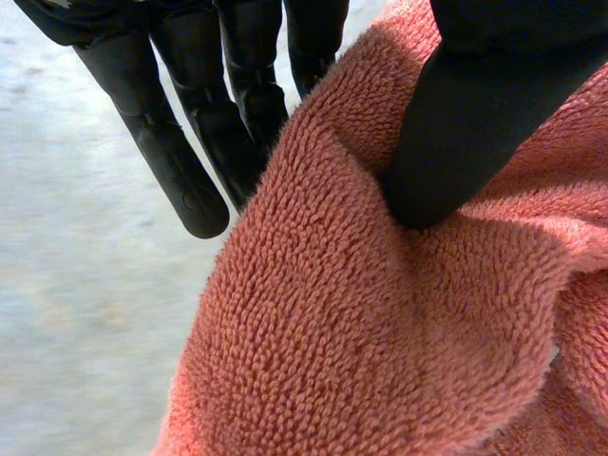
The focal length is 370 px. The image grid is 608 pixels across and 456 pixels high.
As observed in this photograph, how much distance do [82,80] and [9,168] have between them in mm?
178

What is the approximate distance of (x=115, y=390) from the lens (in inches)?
19.94

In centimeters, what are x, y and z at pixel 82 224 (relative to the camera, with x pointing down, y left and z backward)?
(-1.0, 32.8, -54.5)

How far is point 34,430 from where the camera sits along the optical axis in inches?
18.57

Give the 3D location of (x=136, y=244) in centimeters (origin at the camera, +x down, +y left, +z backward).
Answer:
(2.0, 25.4, -55.9)

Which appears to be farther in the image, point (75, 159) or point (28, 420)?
point (75, 159)

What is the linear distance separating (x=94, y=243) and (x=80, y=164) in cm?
12.6

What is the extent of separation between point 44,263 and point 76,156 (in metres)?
0.168

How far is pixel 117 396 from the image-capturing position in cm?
50.5

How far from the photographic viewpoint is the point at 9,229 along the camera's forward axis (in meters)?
0.516

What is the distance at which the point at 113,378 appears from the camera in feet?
1.671

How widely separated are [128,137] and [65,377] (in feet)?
1.193

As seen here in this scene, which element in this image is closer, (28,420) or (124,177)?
(28,420)

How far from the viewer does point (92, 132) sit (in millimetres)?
580

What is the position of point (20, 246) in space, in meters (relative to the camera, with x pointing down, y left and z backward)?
(0.021, 0.397, -0.515)

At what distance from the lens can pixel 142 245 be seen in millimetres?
561

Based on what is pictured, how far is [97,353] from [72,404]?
67 mm

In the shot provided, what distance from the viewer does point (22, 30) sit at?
58.7cm

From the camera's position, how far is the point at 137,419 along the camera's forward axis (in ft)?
1.659

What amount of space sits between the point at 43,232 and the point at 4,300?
0.333ft
